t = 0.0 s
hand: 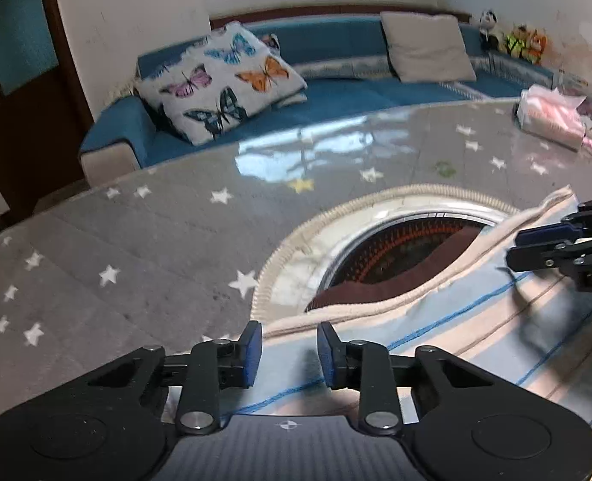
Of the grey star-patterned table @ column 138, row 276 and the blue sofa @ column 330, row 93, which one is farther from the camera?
My answer is the blue sofa.
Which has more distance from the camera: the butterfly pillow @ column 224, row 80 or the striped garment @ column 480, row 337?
That's the butterfly pillow.
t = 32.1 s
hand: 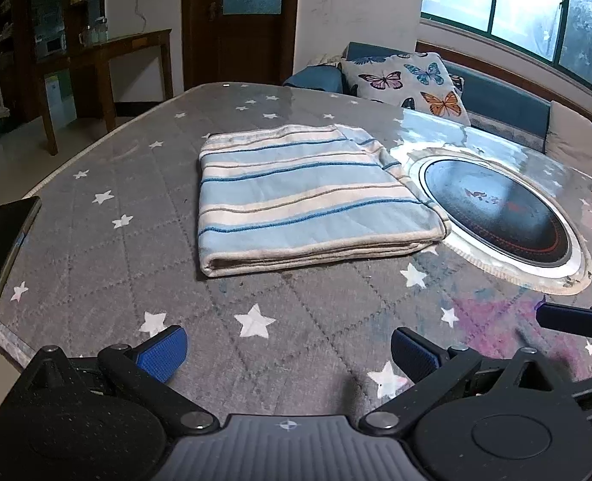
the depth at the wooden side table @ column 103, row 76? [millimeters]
Close to 1443 mm.
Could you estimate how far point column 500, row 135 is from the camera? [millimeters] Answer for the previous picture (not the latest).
Approximately 387 mm.
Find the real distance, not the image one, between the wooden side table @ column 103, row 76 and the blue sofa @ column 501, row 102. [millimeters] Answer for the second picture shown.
Roughly 2403 mm.
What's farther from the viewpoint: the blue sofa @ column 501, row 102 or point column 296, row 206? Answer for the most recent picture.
The farther one is the blue sofa @ column 501, row 102.
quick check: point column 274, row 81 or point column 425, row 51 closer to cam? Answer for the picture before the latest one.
Point column 274, row 81 is closest.
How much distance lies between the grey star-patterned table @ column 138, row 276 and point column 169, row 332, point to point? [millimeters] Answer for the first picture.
Straight line: 70 mm.
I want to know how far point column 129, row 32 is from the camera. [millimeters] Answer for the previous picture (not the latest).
Estimated at 1239 mm.
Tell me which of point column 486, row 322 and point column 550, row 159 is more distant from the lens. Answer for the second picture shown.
It would be point column 550, row 159.
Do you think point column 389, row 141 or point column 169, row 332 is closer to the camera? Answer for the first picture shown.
Should be point column 169, row 332.
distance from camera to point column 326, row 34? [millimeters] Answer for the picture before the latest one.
1466 mm.
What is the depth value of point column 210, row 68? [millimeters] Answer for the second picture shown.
Point column 210, row 68 sits about 2191 mm away.
